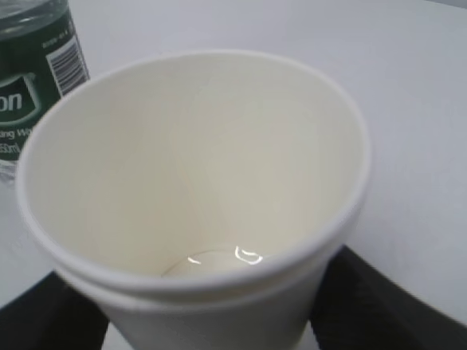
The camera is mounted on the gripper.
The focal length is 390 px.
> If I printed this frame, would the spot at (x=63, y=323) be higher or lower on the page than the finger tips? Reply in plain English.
The spot at (x=63, y=323) is lower in the frame.
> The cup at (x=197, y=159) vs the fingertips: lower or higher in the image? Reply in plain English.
The cup at (x=197, y=159) is higher in the image.
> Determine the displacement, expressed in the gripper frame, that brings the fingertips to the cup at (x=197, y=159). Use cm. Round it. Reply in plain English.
To get to the cup at (x=197, y=159): 0 centimetres to the left, 3 centimetres up and 1 centimetre forward.
